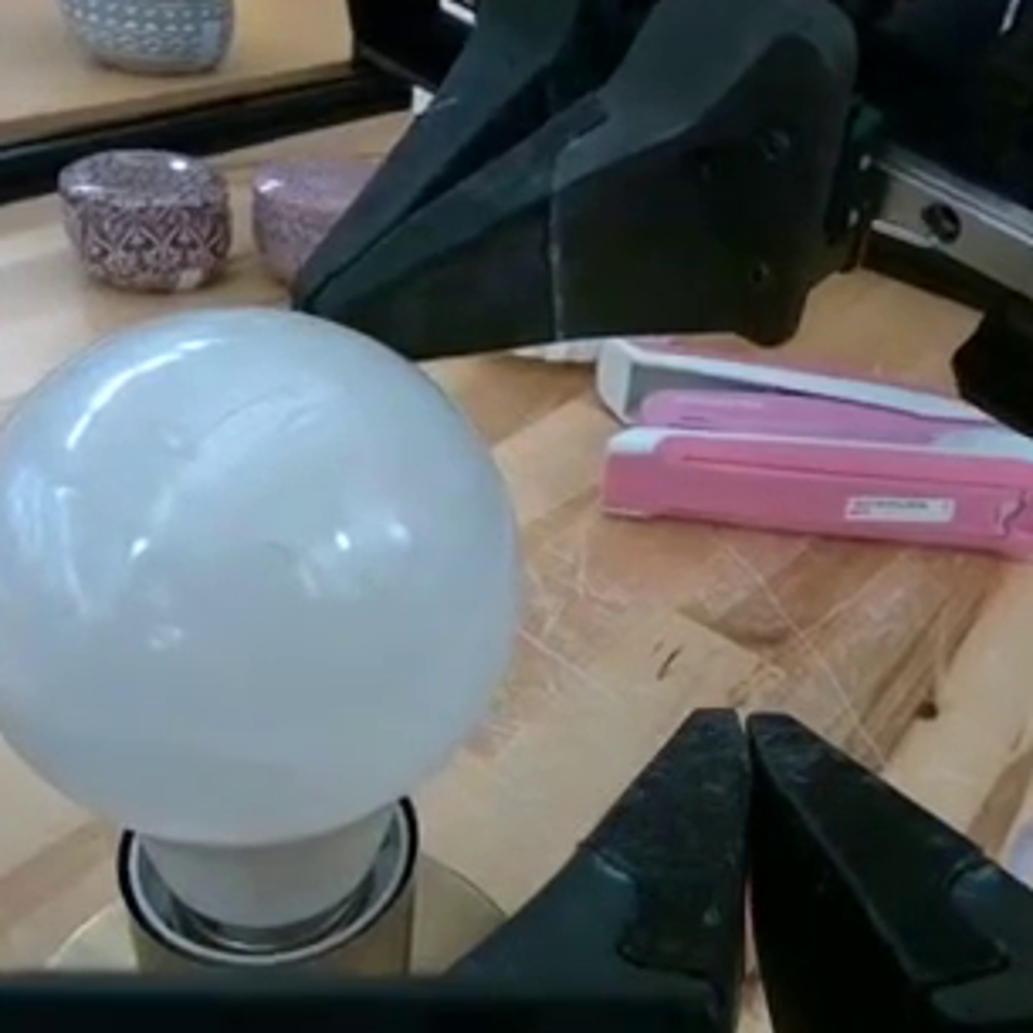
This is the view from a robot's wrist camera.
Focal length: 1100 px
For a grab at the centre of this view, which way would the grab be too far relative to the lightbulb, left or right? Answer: Right.
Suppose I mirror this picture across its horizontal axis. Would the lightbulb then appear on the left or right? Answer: Left.
